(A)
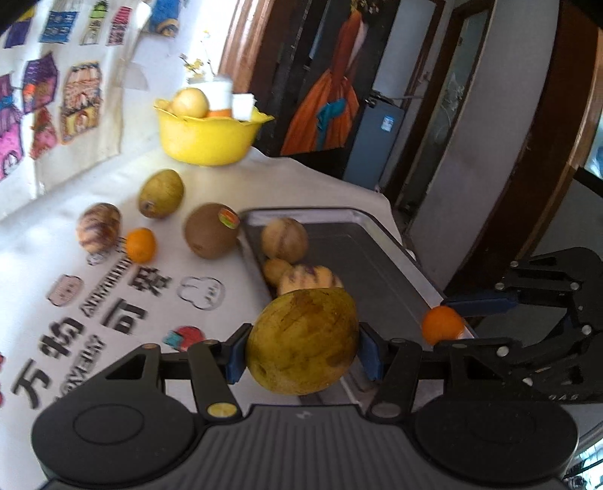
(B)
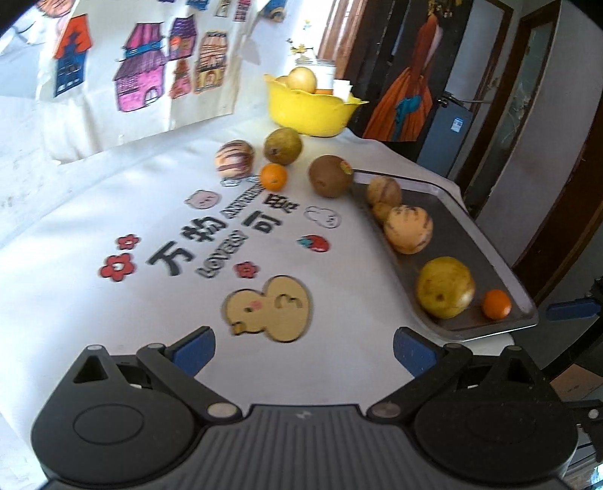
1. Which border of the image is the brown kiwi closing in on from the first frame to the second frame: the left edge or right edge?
right edge
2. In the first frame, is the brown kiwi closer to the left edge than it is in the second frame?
yes
